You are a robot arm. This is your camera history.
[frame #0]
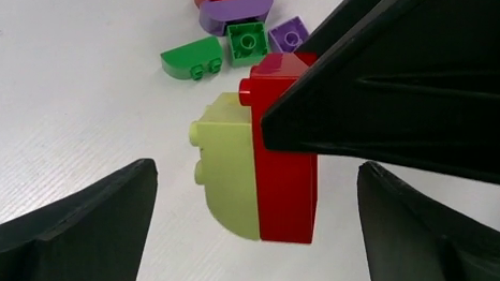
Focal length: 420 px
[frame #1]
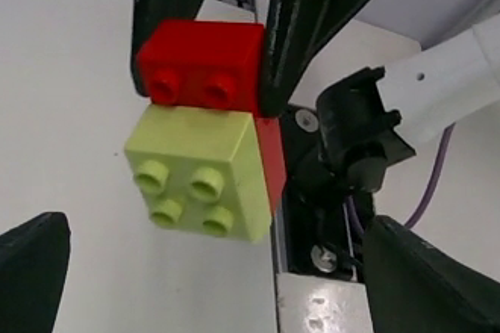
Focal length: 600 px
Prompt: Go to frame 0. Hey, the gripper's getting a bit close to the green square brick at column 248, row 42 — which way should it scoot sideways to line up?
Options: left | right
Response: left

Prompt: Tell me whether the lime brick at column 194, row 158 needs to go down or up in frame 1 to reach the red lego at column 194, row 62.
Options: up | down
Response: up

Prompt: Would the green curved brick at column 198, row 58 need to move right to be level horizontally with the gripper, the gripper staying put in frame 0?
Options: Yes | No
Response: Yes

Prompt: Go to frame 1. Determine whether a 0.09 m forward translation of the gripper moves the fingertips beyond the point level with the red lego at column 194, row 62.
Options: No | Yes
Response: Yes

